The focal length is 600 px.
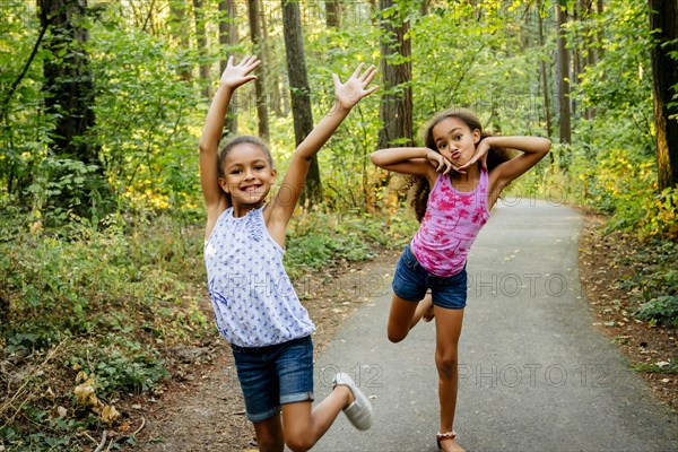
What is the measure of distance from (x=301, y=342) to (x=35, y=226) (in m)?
3.92

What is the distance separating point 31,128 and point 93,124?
2.05 m

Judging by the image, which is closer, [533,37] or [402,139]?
[402,139]

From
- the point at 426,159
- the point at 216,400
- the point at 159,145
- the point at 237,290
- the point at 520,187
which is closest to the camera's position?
the point at 237,290

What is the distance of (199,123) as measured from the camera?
12.0 m

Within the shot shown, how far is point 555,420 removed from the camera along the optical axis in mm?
4363

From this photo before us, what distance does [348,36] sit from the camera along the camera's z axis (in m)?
12.2

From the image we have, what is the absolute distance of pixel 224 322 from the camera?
313 centimetres

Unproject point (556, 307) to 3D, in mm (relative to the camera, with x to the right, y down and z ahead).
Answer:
(2716, 1023, 7457)

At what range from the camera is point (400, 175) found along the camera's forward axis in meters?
5.09

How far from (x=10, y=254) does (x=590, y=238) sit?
10.7 meters

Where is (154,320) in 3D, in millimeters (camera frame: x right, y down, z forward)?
(-1888, 964, 6102)

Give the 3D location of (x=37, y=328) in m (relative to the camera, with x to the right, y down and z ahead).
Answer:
(-2.53, 0.86, 5.02)

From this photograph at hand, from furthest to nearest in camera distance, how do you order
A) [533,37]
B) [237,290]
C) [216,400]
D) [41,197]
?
[533,37], [41,197], [216,400], [237,290]

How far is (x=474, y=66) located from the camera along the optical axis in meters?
17.0

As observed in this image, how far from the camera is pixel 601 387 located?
4.98m

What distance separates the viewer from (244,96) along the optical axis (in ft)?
81.8

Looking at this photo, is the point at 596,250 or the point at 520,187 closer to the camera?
the point at 596,250

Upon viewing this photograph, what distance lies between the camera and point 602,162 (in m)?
13.2

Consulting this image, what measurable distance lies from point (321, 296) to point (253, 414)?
195 inches

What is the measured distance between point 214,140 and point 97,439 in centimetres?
236

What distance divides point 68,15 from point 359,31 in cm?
668
